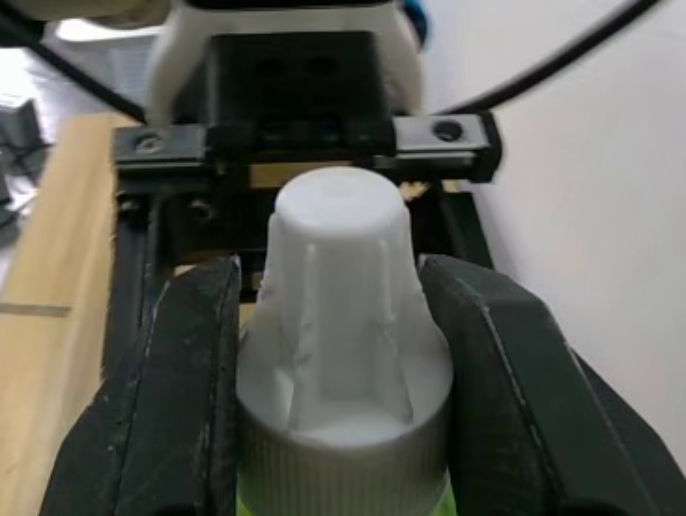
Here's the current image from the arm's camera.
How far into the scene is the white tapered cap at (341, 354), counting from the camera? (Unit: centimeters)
8
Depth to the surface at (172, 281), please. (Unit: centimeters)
9
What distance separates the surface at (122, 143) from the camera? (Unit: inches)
5
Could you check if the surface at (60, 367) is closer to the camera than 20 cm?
No
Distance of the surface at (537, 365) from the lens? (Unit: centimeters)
7
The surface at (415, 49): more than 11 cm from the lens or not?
Yes
